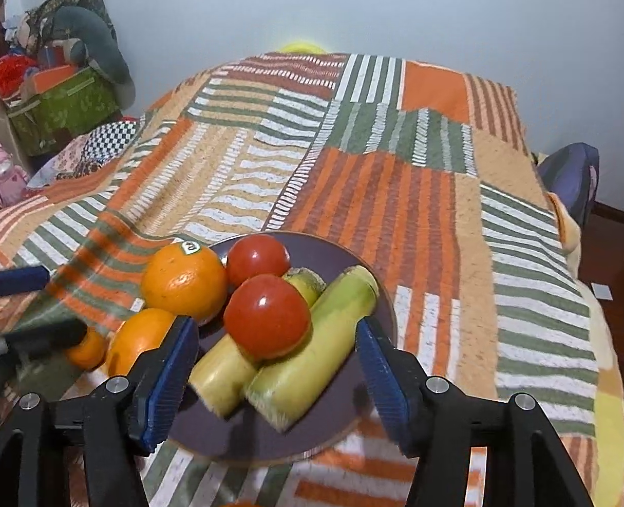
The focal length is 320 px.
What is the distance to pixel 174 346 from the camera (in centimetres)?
8.8

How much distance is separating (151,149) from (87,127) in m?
1.213

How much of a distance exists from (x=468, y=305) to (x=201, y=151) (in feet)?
1.173

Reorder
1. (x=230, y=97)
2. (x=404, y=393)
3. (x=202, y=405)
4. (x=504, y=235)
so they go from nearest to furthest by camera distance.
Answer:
(x=404, y=393)
(x=202, y=405)
(x=504, y=235)
(x=230, y=97)

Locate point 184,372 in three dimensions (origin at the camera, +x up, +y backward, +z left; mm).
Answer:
(-37, -87, 38)

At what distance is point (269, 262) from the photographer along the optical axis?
0.224 meters

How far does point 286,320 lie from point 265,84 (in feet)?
1.328

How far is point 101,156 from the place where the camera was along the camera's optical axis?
2.300 feet

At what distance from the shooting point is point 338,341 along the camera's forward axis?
184 millimetres

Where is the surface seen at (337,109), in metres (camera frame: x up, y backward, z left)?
(0.210, -0.431, -0.042)

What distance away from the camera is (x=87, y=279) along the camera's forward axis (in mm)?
265

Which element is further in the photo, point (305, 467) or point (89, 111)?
point (89, 111)

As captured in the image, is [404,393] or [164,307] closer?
[404,393]

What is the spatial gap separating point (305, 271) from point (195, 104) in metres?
0.351

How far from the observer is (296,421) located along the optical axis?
0.174 m

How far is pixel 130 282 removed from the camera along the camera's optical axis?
0.847 feet

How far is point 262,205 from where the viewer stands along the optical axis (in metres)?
0.319

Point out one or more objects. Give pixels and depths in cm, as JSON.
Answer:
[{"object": "dark round plate", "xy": [336, 424], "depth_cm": 16.4}, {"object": "sticker", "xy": [191, 248], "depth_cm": 21.6}, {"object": "bed", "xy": [387, 193], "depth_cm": 33.2}]
